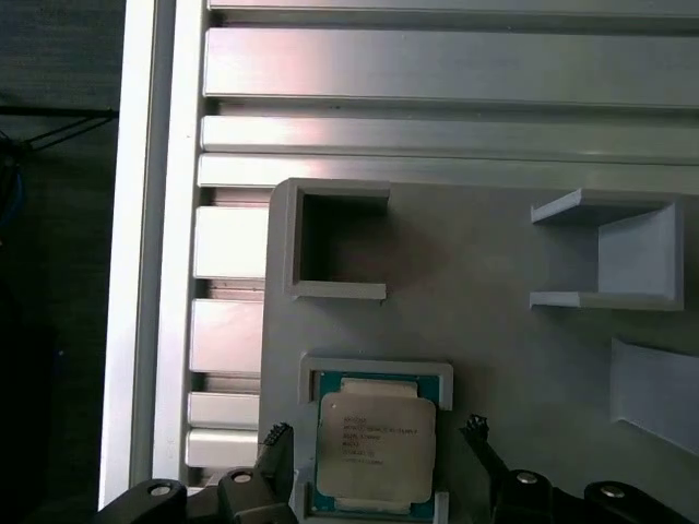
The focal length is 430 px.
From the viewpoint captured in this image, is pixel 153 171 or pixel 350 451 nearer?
pixel 350 451

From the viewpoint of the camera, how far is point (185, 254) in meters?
0.186

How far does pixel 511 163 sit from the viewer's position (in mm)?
184

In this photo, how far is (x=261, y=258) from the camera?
0.605 ft

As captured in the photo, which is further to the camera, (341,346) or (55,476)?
(55,476)

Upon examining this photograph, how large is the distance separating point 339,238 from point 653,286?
0.112 m

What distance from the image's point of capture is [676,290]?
13.3 cm

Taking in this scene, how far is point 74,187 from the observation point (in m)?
1.059

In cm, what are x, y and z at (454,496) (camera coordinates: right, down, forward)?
(4.1, 8.7, 16.4)

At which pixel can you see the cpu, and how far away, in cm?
(374, 448), 15.8 cm

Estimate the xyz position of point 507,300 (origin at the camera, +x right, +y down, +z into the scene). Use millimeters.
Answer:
(64, 13, 174)

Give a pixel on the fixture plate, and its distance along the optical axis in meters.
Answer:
(513, 349), 0.173 meters

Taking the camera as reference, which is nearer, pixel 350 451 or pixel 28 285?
pixel 350 451

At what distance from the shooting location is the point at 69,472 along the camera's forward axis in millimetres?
1019

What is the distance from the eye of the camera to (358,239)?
17.7 centimetres

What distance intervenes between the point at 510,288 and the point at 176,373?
0.144 meters

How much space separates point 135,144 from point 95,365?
3.376 feet

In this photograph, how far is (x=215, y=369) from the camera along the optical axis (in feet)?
0.602

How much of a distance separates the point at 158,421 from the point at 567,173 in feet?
0.669
